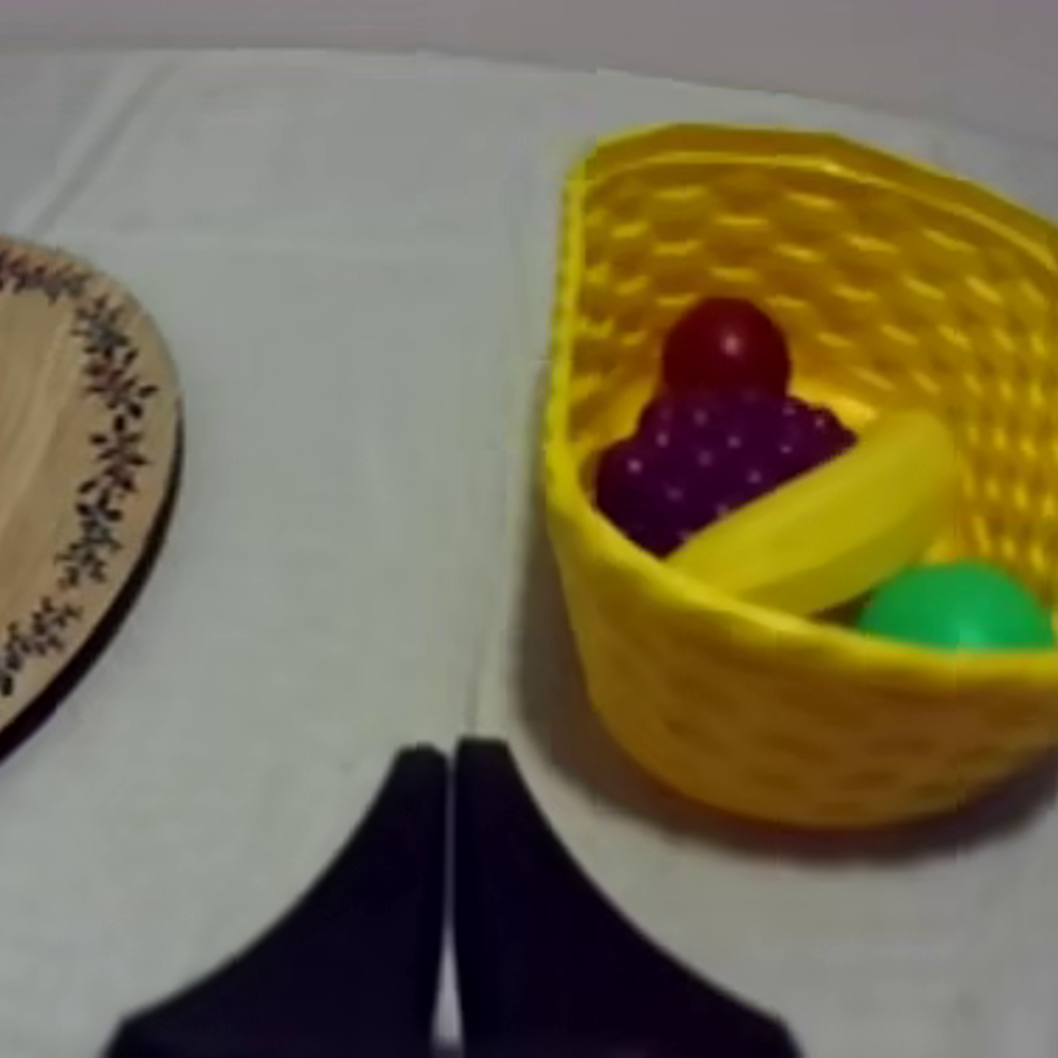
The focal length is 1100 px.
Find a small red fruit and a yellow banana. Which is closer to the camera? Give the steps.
Small red fruit: at (724, 341), depth ≈ 36.4 cm
Yellow banana: at (825, 521), depth ≈ 29.2 cm
Comparison: 29.2 < 36.4
Answer: yellow banana
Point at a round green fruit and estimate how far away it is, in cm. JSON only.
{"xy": [958, 606], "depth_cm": 28.1}
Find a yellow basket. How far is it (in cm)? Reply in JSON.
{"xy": [839, 718], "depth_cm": 23.1}
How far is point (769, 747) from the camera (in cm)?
25.0
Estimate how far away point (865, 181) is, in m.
0.351
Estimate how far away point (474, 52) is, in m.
0.581
